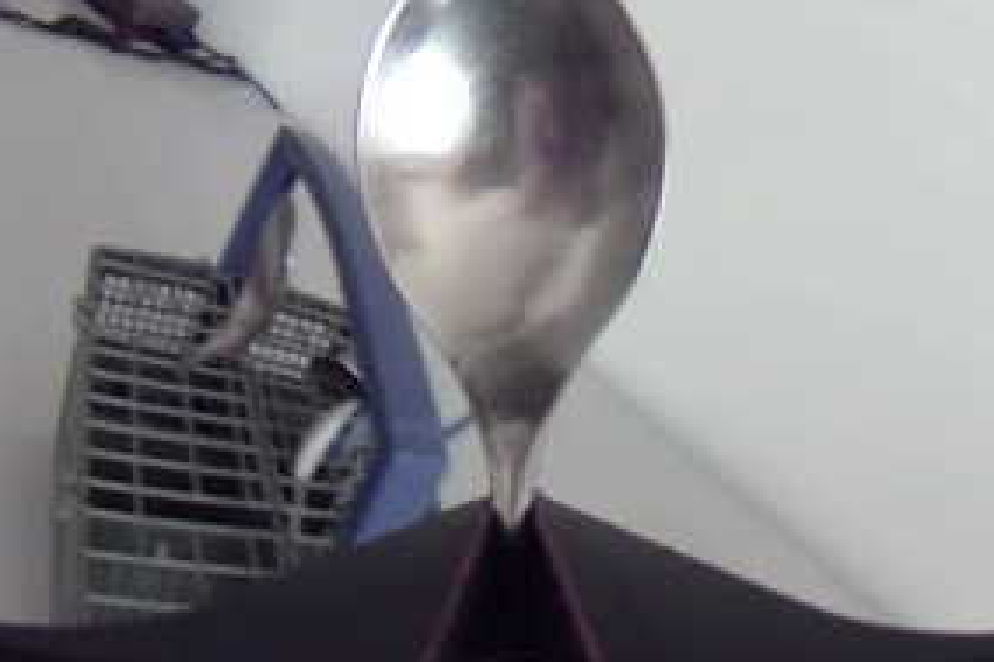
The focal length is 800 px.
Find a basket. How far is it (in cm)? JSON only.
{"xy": [183, 509], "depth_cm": 25.1}
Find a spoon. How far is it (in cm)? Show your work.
Pixel: (509, 103)
Opposite edges: (393, 280), (662, 160)
Apparent size = sqrt((662 - 393)^2 + (280 - 160)^2) = 295 px
Actual size ≈ 3.6 cm
Depth = focal length * actual size / apparent size = 800 * 3.6 / 295 = 9.8 cm
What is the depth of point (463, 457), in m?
0.574
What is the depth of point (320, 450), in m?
0.286
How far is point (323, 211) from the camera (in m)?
0.268
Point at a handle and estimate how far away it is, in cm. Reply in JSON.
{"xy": [299, 159], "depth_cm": 30.5}
